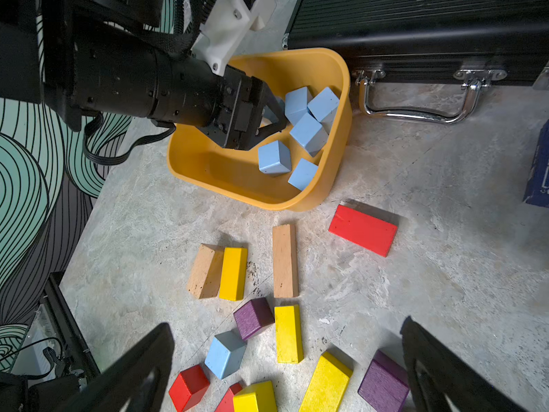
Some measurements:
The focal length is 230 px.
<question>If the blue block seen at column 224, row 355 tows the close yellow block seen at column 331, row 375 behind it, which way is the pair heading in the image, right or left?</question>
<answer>left</answer>
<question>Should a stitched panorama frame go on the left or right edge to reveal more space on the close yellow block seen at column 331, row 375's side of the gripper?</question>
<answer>right</answer>
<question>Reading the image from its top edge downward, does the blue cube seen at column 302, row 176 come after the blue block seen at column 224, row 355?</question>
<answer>no</answer>
